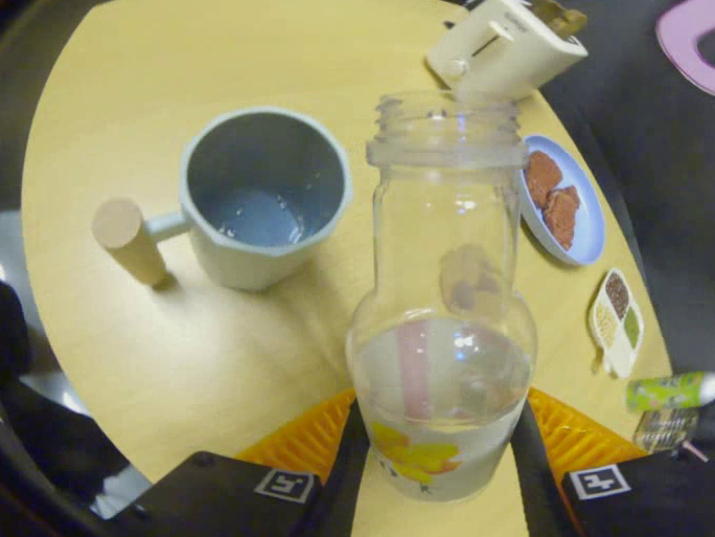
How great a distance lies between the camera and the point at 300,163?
18.8 cm

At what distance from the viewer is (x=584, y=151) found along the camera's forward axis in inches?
24.07

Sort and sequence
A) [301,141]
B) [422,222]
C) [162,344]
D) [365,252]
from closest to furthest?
[422,222], [301,141], [162,344], [365,252]

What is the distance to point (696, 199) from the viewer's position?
0.414m

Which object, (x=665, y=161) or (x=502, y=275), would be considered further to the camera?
(x=665, y=161)

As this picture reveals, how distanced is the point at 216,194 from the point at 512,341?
0.195m

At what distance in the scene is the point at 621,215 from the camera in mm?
593

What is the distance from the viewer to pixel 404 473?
11.2 cm

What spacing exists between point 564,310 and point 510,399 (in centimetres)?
33.6

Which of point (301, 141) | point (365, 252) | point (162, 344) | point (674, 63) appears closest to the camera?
point (301, 141)

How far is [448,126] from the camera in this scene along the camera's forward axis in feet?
0.234

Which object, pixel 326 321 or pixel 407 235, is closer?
pixel 407 235

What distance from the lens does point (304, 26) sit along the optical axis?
13.05 inches

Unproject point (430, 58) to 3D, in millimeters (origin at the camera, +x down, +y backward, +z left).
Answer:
(-312, -358, -74)

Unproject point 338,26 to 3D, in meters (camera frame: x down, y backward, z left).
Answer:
(-0.366, -0.351, 0.055)

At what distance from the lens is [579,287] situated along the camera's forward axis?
0.376 metres

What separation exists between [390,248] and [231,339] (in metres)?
0.180

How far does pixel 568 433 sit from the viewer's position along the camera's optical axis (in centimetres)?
8.6

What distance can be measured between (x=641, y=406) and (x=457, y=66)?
605 mm

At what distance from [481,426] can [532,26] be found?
0.409m

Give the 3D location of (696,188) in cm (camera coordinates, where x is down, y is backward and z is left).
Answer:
(-18.5, -40.7, -65.4)

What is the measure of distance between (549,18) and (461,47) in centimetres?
13.6
